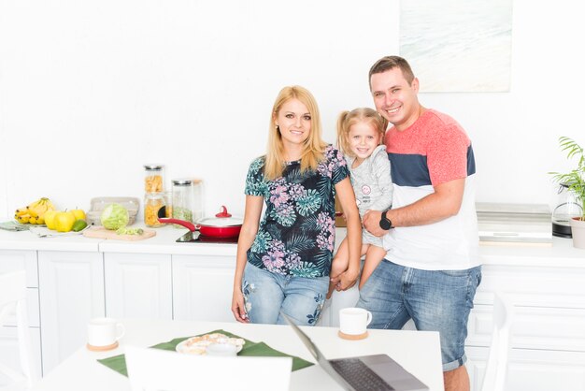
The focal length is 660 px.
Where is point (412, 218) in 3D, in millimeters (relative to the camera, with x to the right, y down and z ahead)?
(398, 76, 2174)

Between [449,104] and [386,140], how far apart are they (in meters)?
0.67

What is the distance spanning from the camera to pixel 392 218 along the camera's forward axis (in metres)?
2.23

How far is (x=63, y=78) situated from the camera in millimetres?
3201

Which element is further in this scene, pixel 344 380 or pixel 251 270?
pixel 251 270

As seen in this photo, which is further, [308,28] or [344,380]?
[308,28]

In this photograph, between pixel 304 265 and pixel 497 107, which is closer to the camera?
pixel 304 265

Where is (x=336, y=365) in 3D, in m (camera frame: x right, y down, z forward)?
(0.10, 0.39, 1.50)

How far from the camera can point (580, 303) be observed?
2463mm

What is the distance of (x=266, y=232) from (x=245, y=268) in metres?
0.16

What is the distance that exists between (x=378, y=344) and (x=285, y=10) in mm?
1826

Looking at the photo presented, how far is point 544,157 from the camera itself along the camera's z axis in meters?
2.90

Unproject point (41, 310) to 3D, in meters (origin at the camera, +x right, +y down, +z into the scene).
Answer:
(-1.07, 0.49, 2.80)

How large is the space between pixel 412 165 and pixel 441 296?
447mm

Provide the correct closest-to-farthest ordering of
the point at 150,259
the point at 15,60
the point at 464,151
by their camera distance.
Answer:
the point at 464,151, the point at 150,259, the point at 15,60

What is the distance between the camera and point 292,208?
229cm

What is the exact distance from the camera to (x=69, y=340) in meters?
2.81

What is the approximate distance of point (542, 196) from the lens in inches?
115

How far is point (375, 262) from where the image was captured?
93.0 inches

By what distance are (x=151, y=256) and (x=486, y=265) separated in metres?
1.34

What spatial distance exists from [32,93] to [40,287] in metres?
1.02

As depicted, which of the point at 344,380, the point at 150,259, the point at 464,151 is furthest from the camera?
the point at 150,259

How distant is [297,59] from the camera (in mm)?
3014
